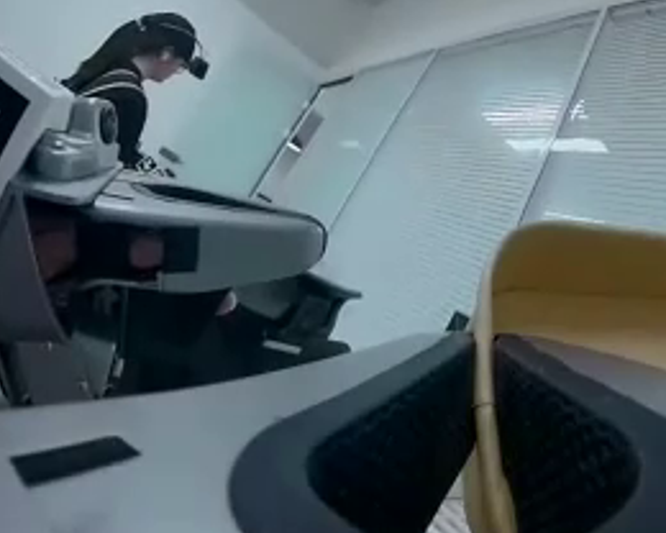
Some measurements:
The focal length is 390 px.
Checking pixel (180, 208) against pixel (406, 155), the one with less depth is pixel (180, 208).
The 3D distance between pixel (180, 208) and pixel (311, 70) comes to 4.2 m.
A string stretched from pixel (152, 131) to pixel (406, 155) would measure 2.8 m.
